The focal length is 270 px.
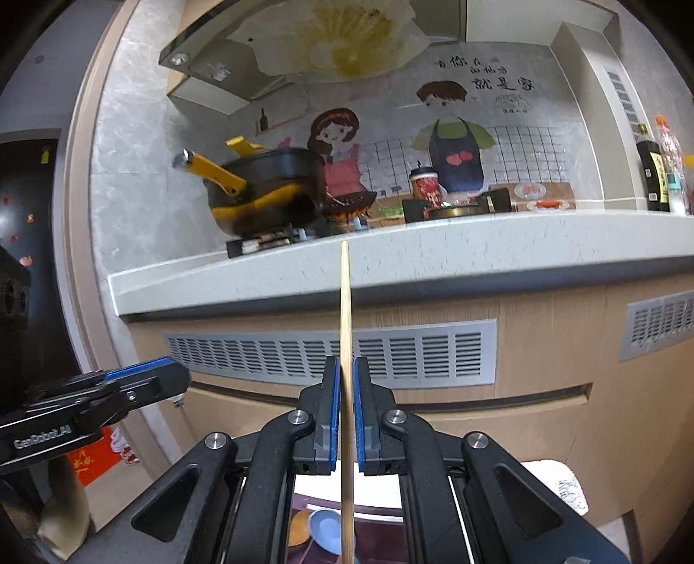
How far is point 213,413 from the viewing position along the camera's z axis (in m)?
0.466

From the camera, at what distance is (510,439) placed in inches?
10.67

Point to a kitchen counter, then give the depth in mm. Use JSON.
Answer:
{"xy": [391, 251], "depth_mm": 252}

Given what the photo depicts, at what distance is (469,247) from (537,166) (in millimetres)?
709

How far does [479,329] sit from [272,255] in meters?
0.246

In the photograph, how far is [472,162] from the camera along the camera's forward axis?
680 mm

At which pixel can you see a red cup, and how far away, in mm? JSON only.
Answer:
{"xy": [425, 182], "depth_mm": 674}

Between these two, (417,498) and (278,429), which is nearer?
(417,498)

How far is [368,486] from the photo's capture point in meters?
0.311

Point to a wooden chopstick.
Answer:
(344,303)

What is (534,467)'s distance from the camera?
9.62 inches

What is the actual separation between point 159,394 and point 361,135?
0.892 metres

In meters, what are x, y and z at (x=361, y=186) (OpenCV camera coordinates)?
(0.054, -0.349, 0.816)

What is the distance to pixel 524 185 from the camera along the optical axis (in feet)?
2.091

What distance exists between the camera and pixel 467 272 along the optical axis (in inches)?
9.13

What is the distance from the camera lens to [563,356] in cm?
23.0

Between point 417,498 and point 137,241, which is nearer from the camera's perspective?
point 417,498

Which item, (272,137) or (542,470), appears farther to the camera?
(272,137)

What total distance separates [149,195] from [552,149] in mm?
1260

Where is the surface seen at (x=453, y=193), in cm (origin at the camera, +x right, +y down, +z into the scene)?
(32.8, -30.8, 72.8)
